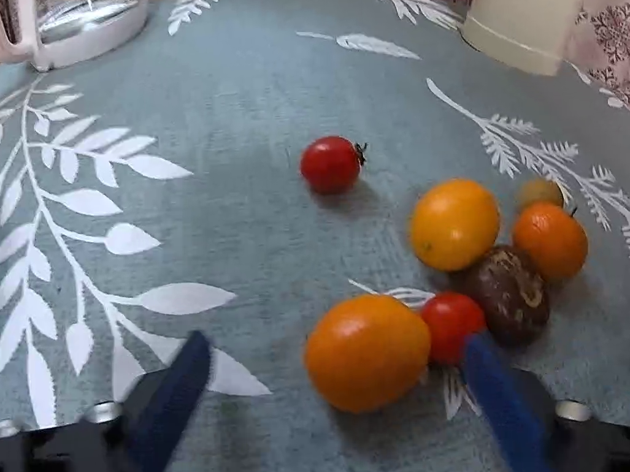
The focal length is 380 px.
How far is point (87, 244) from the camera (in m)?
0.155
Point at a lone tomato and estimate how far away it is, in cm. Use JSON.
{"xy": [332, 164], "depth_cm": 17.9}
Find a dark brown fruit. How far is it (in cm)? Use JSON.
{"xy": [508, 295], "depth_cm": 13.5}
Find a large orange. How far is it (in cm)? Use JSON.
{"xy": [367, 353], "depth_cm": 10.5}
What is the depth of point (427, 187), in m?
0.201
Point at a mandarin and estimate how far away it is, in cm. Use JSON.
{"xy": [549, 233], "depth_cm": 15.1}
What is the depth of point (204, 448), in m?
0.109
